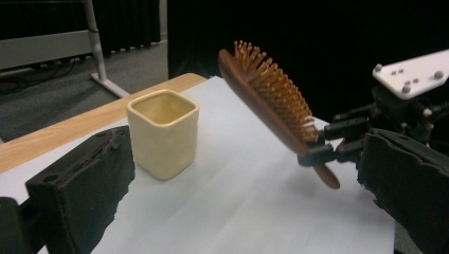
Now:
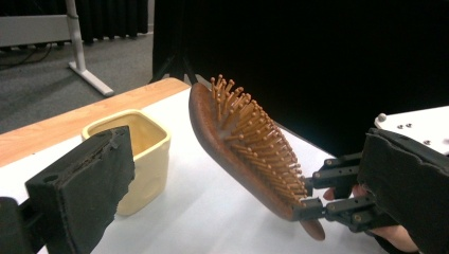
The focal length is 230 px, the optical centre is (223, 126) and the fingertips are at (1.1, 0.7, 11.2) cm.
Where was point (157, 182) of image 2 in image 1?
[189, 150]
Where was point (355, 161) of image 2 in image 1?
[360, 113]
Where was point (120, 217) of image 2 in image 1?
[158, 181]
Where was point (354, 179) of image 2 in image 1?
[360, 128]
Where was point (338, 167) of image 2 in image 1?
[346, 119]
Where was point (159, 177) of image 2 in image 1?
[191, 145]
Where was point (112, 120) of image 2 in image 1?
[149, 98]
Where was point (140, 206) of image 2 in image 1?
[176, 172]
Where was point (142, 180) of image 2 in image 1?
[176, 146]
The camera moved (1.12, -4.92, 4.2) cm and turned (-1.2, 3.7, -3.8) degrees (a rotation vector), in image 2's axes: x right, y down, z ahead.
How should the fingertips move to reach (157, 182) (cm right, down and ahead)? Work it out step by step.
Match in image 1: (189, 150)
Lens distortion: small
Without the rotation = (189, 150) rotated by (1.2, -3.7, 3.8) degrees = (172, 143)
Shift in y = 143 − 182 = -39 px
Pixels from centre = 143 − 126 = 17 px
Depth = (focal length × move down − pixels from centre × move ahead) / shift = (230 × (-4.92) − 17 × 4.2) / (-39) = (-1131.6 − 71.4) / (-39) = -1203 / (-39) = 30.8 cm
Right of the camera = (x − centre x) × depth / focal length = (157 − 223) × 30.8 / 230 = -8.8 cm
Down from the camera = (y − centre y) × depth / focal length = (182 − 126) × 30.8 / 230 = 7.5 cm
From the fingertips = (right, down, depth) − fingertips = (-8.8, 7.5, 30.8) − (1.1, 0.7, 11.2) = (-9.9, 6.8, 19.6) cm
Between the fingers? no
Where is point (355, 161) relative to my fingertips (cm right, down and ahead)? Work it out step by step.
Match in image 1: (360, 113)
Lens distortion: small
Without the rotation = (360, 113) rotated by (1.2, -3.7, 3.8) degrees = (341, 117)
Shift in y = 117 − 161 = -44 px
Pixels from centre = 117 − 126 = -9 px
Depth = (focal length × move down − pixels from centre × move ahead) / shift = (230 × (-4.92) − (-9) × 4.2) / (-44) = (-1131.6 − (-37.8)) / (-44) = -1093.8 / (-44) = 24.9 cm
Right of the camera ≈ 14.5 cm
Down from the camera ≈ 3.8 cm
From the fingertips = (right, down, depth) − fingertips = (14.5, 3.8, 24.9) − (1.1, 0.7, 11.2) = (13.4, 3.1, 13.7) cm
Between the fingers? no
